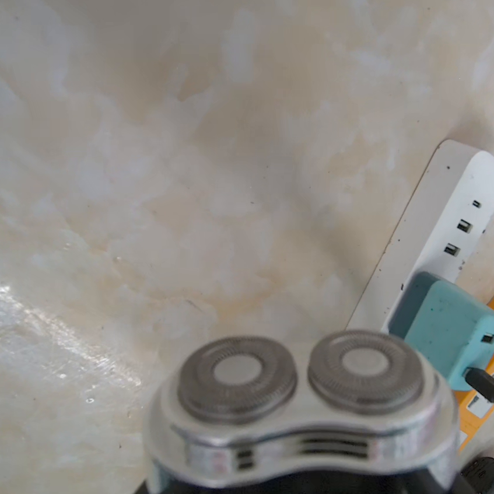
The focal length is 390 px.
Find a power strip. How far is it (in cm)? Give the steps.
Position in the image: (464, 184)
Edges: (395, 228), (463, 264)
Span in the image = √((463 - 395)² + (264 - 228)²) = 77 px
Real span ≈ 4.4 cm
Distance = focal length × real span / span in the image = 390 × 4.4 / 77 = 22.3 cm
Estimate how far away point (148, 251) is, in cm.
16.8
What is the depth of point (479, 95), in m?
0.22
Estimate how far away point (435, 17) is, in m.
0.19
